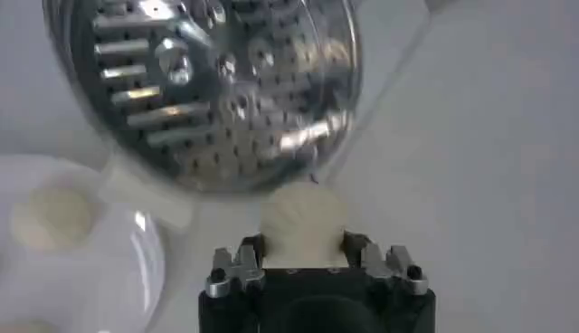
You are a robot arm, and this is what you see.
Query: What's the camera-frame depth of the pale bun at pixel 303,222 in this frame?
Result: 7.8 inches
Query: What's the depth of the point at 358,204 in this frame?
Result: 23.2 inches
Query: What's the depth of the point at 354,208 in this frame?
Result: 23.0 inches
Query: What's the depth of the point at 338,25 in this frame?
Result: 13.8 inches
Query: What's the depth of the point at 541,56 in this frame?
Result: 30.6 inches
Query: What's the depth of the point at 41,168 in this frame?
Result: 14.2 inches
